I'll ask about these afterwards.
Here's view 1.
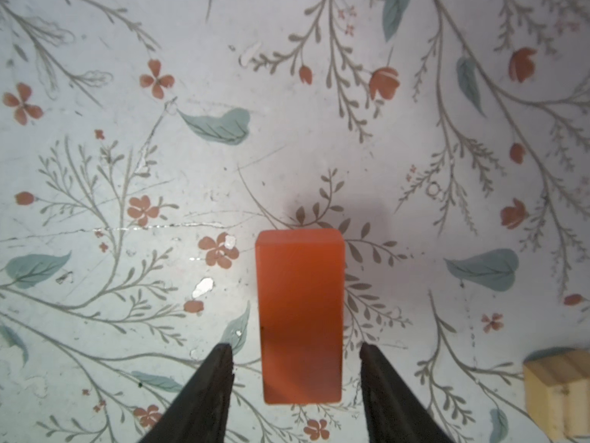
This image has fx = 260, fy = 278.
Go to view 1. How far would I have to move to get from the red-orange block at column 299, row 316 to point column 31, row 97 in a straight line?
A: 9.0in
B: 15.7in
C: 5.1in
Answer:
C
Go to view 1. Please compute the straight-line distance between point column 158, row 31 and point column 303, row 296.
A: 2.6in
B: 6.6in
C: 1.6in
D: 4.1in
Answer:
D
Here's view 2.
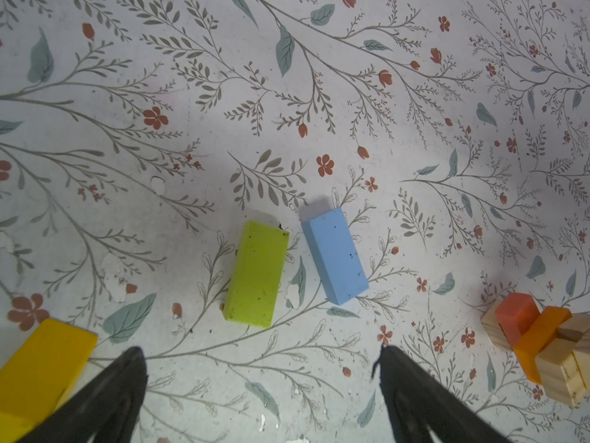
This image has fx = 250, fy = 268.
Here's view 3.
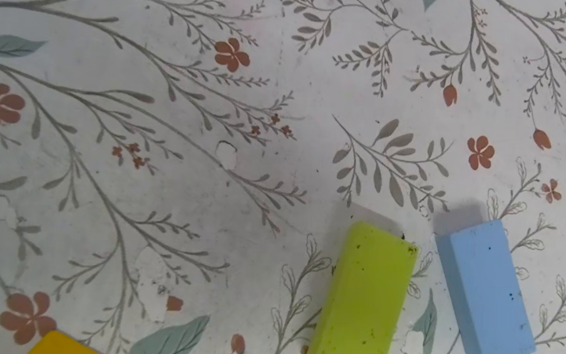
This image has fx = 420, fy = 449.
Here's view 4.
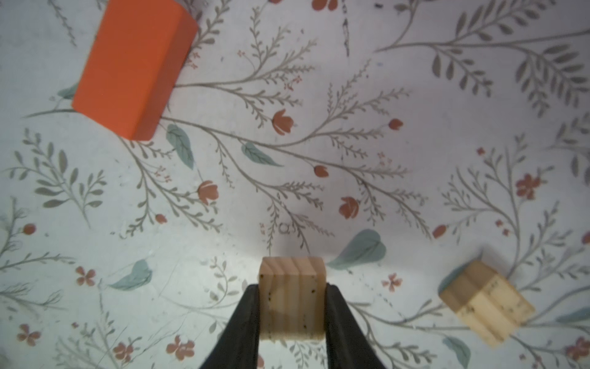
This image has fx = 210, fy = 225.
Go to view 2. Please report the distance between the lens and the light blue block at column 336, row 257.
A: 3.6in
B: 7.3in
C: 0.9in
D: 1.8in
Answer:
B
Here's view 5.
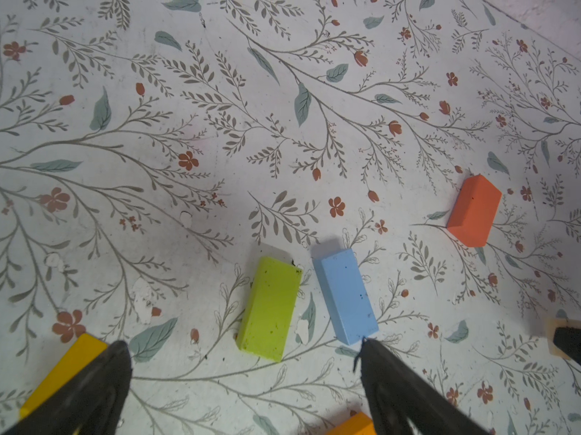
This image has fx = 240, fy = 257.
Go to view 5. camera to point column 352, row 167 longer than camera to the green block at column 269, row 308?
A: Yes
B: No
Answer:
A
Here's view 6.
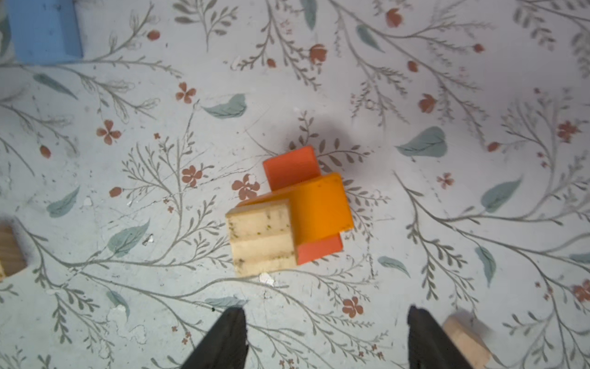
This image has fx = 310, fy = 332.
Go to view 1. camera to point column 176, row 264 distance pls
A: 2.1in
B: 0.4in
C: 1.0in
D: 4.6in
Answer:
D
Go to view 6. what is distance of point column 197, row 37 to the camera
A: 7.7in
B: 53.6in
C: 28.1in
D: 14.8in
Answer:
A
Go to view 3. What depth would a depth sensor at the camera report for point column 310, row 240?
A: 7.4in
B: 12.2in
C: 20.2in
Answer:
A
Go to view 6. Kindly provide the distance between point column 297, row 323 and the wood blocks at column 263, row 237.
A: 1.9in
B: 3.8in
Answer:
B
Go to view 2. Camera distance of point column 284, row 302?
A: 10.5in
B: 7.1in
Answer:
B
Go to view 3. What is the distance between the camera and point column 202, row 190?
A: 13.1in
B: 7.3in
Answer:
B
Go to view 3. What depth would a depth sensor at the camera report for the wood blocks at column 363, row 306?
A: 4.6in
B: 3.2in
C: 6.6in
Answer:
C
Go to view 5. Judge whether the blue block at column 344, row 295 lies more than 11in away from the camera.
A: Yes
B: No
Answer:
B
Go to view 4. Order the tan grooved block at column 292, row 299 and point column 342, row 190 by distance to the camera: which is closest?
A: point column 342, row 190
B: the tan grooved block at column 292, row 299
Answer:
B
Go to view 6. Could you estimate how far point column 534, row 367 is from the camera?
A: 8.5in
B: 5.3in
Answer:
A
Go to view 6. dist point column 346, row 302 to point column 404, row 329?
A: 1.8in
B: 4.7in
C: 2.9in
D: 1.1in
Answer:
A
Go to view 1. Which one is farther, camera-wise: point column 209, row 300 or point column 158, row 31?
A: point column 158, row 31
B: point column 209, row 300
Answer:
B
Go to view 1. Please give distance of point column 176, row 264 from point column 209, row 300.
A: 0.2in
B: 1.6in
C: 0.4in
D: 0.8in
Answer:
D
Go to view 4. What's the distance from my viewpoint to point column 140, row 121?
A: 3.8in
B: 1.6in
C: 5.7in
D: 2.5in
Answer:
A
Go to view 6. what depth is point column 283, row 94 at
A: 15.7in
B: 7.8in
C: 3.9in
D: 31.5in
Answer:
B
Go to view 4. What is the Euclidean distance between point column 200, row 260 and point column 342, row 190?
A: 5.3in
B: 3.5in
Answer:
B
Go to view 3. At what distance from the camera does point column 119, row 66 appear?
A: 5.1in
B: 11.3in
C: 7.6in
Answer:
C
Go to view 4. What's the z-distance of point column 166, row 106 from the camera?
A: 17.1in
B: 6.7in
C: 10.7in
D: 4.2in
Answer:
D
